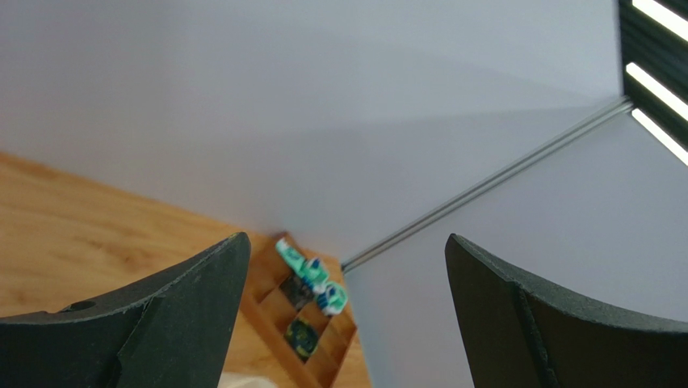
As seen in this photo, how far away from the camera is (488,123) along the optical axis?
2.707 feet

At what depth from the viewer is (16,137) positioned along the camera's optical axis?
559mm

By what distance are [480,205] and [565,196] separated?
22.0 centimetres

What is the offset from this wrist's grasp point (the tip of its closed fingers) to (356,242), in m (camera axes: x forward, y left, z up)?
(0.980, -0.023, -0.126)

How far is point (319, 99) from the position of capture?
64.8 centimetres

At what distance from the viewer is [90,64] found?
49.9cm

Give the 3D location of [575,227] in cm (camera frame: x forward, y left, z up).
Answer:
(87.3, -57.0, -7.6)

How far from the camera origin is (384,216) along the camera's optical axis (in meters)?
1.04

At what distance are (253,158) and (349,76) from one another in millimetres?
260

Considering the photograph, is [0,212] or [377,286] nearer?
[0,212]

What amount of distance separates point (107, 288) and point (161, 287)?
2.043ft

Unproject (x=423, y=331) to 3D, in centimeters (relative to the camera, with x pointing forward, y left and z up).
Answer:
(100.0, -21.2, -38.7)

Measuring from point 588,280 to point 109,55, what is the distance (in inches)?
41.37

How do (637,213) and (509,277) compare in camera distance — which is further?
(637,213)

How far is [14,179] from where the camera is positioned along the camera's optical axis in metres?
0.56

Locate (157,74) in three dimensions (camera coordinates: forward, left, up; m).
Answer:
(0.534, 0.298, 0.189)

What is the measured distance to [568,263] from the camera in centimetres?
85.5

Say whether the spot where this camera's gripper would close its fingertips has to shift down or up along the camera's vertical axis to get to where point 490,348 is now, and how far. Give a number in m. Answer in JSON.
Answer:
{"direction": "down", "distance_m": 0.027}

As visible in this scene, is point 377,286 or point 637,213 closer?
point 637,213

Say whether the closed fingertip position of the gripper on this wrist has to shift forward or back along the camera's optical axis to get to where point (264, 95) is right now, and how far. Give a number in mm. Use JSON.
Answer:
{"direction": "forward", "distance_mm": 463}

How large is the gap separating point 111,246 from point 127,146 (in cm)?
18.3

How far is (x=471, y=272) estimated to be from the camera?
0.12 metres

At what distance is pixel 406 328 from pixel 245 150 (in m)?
0.69

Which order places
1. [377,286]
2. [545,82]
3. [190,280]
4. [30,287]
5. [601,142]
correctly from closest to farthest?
[190,280] → [30,287] → [545,82] → [601,142] → [377,286]

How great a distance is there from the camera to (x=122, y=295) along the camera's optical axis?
3.26 inches

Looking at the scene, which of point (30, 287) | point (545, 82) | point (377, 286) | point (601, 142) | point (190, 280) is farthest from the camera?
point (377, 286)

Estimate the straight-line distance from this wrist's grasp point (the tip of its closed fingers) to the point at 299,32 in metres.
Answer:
0.48
